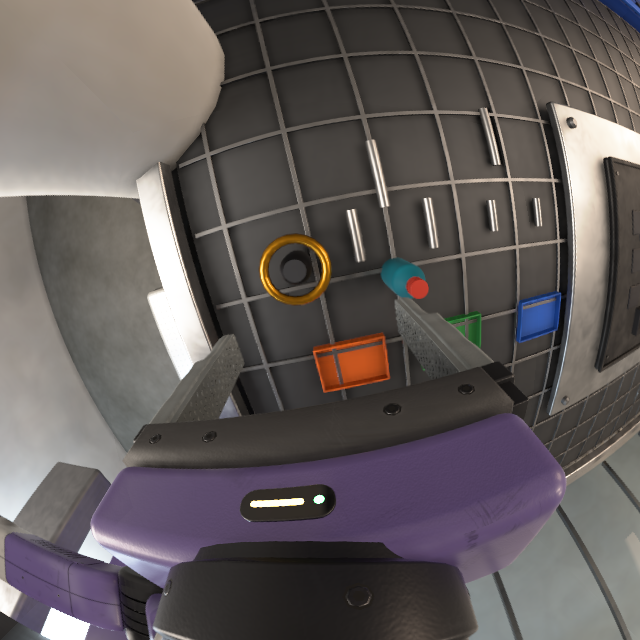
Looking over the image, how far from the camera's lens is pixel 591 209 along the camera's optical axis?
0.39 metres

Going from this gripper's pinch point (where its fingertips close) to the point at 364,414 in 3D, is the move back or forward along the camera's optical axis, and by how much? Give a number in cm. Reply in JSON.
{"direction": "back", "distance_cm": 11.9}

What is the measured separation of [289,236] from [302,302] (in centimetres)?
10.6

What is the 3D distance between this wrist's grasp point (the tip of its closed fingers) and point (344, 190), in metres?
0.35

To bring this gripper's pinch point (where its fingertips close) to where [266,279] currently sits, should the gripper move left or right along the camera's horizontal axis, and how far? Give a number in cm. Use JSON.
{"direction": "left", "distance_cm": 8.1}

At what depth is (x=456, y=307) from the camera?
513 millimetres

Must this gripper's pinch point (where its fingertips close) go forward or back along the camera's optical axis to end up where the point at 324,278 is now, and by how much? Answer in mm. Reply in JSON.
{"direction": "forward", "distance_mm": 239}

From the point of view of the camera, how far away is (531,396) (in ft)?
1.94

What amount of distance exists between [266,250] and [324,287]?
0.11 m

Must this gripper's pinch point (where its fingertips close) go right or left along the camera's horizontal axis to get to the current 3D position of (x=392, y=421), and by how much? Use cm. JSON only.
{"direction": "right", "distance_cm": 2.0}

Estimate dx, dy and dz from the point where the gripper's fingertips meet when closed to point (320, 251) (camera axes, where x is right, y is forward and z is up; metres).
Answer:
(0.003, 0.225, 0.112)

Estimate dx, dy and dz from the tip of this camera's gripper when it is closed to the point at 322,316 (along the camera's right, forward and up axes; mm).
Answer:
(7, 332, 15)

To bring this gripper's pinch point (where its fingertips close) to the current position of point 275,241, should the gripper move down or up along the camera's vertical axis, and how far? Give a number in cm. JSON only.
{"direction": "up", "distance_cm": 12.8}

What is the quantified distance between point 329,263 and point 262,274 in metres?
0.10

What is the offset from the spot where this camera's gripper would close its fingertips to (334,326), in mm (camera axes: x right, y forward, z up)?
(30, 339, -3)

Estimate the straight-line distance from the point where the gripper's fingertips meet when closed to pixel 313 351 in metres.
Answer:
0.34

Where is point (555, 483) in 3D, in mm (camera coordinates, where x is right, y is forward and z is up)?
(43, 31, -30)

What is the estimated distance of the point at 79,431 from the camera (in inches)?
52.53

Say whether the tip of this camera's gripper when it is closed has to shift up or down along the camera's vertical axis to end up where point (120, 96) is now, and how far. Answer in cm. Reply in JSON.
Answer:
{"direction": "up", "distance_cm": 27.1}

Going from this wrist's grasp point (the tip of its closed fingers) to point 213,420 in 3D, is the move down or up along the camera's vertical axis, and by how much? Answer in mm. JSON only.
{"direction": "down", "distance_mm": 22}
